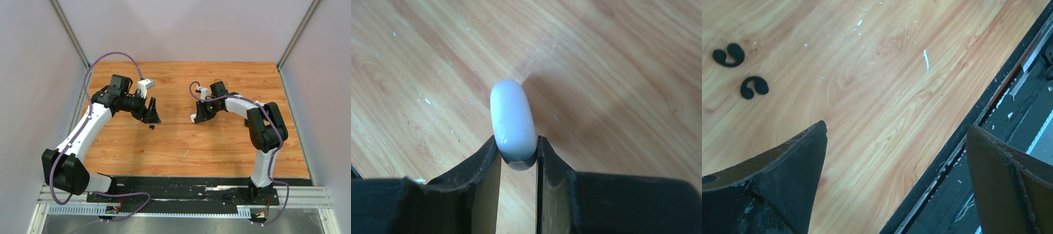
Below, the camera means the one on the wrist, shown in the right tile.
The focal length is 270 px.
Query: Is the black rail near 1016,82 to the gripper's left or to its right?
Result: right
Query: How much farther forward along the gripper's axis is the black rail near 1016,82 than the fingertips (metres)?
Result: 0.234
